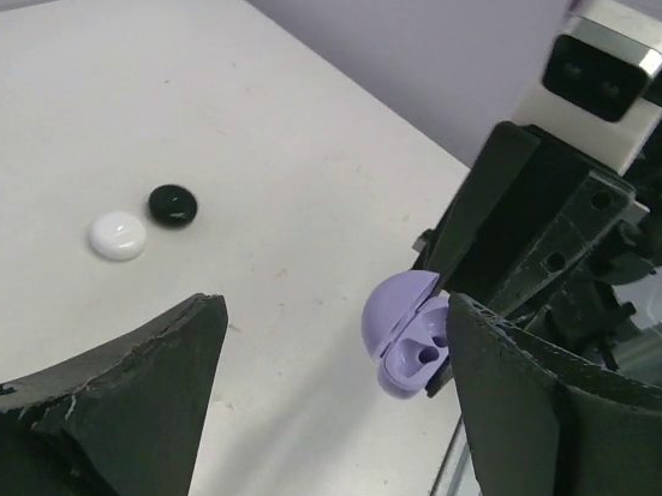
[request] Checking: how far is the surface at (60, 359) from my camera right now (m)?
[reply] approx. 0.37m
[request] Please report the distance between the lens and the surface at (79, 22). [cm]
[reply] approx. 60cm
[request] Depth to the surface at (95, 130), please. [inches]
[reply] approx. 20in
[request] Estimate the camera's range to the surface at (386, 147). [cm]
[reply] approx. 71cm
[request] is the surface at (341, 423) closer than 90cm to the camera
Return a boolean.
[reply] true
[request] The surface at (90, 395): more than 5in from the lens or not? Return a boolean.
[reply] false
